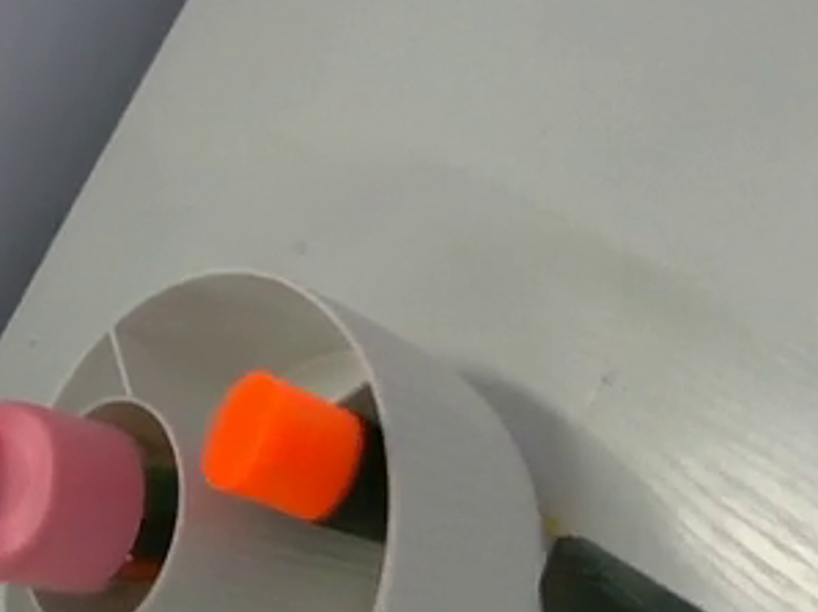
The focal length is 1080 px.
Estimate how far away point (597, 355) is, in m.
0.32
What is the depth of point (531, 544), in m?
0.29
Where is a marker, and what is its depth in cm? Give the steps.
Pixel: (56, 498)
Edge pixels: (37, 585), (71, 415)
Size in pixels = sqrt((71 - 37)^2 + (585 - 415)^2) = 173 px
True size ≈ 4.0 cm
Depth = focal length * true size / size in pixels = 1080 * 4.0 / 173 = 25.0 cm
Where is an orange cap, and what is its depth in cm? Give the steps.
Pixel: (281, 451)
Edge pixels: (216, 420), (352, 479)
Size in pixels = sqrt((352 - 216)^2 + (479 - 420)^2) = 148 px
True size ≈ 3.5 cm
Depth = focal length * true size / size in pixels = 1080 * 3.5 / 148 = 25.5 cm
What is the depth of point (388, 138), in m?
0.40
